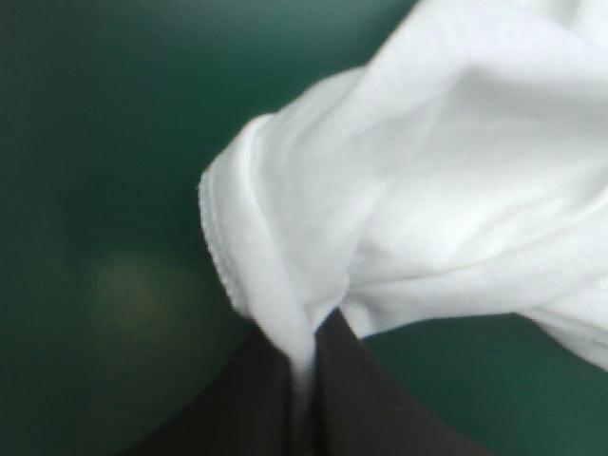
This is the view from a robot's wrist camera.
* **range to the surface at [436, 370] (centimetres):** 13.6
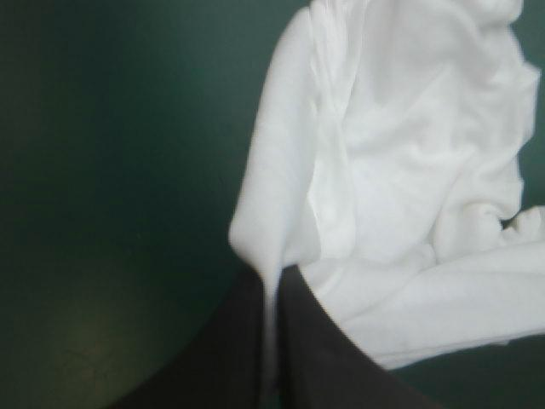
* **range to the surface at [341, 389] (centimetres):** 6.3
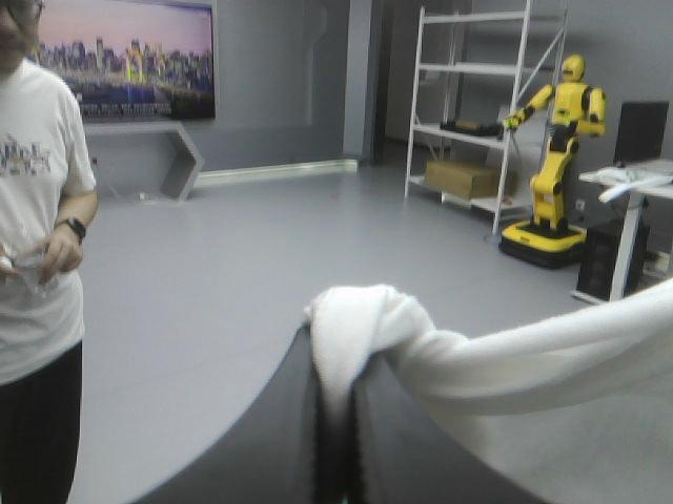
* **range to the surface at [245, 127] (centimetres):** 490.4
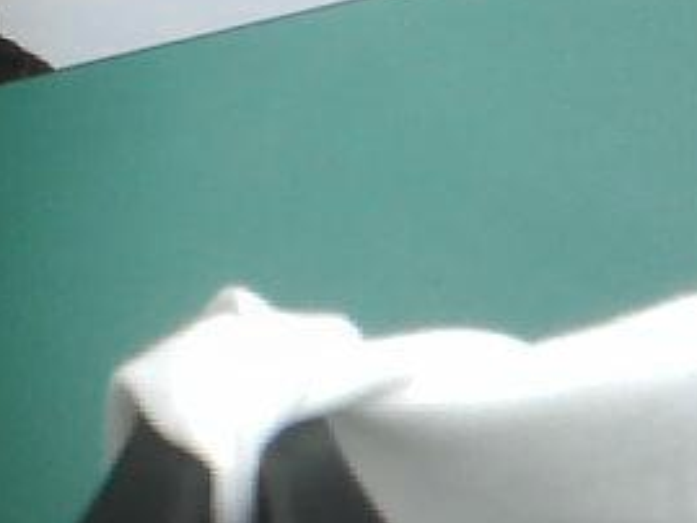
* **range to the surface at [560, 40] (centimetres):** 66.5
